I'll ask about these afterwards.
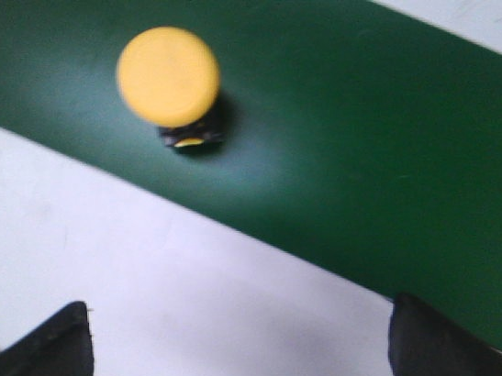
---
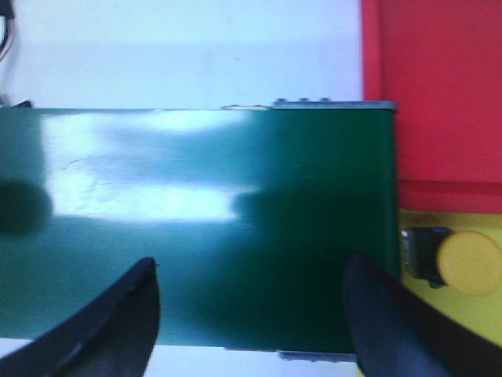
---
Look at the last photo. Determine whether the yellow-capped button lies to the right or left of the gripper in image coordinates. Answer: Right.
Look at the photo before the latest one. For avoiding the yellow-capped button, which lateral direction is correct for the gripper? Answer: Right.
